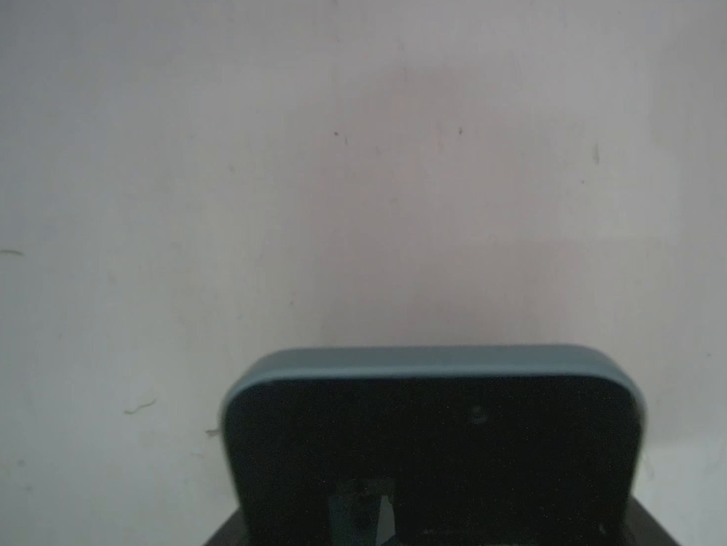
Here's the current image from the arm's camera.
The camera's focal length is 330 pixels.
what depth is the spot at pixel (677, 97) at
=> 0.080 m
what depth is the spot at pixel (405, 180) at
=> 0.092 m
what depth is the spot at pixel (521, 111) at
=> 0.086 m
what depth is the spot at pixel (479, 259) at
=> 0.090 m
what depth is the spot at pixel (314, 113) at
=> 0.094 m
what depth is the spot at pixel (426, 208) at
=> 0.091 m
